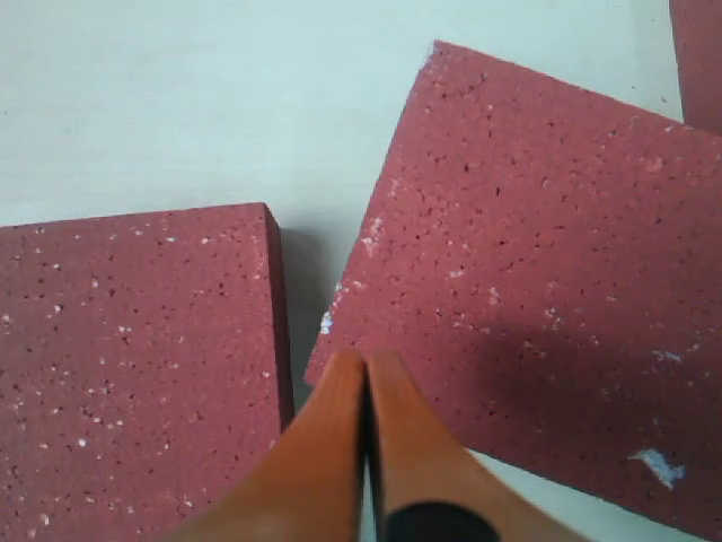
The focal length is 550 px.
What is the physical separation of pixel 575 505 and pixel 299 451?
0.623 ft

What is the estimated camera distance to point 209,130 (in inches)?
9.61

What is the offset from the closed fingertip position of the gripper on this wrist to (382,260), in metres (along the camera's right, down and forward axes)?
(0.006, -0.027, 0.055)

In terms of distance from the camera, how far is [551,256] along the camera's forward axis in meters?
0.175

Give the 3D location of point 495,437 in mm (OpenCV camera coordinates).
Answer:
(41, 58, 168)

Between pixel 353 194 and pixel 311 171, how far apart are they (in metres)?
0.021

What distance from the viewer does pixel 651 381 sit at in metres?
0.171

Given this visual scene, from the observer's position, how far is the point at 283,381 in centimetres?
19.7

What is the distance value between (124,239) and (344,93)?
11.7 centimetres

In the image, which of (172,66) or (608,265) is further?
(172,66)

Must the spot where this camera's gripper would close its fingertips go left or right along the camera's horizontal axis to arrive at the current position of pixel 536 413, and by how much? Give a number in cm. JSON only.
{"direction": "right", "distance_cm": 5.2}

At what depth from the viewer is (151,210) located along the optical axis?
0.237 metres

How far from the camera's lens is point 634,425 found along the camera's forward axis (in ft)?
0.554

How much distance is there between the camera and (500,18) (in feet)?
0.847

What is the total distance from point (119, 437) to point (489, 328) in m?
0.121

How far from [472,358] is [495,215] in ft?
0.149

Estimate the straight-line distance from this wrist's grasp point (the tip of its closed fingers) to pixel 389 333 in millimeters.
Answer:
53

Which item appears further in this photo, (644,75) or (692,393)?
(644,75)

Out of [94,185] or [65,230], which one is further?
[94,185]

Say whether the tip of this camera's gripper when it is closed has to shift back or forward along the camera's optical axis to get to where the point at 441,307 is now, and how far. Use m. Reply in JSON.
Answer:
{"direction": "forward", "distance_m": 0.053}

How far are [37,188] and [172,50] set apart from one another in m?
0.083

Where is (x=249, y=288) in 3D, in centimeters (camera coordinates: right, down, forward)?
(-3.7, 1.4, 18.6)

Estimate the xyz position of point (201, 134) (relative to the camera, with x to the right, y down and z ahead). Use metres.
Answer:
(-0.069, -0.048, 0.244)

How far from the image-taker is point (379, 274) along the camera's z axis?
0.571ft

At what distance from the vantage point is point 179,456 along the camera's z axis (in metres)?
0.177
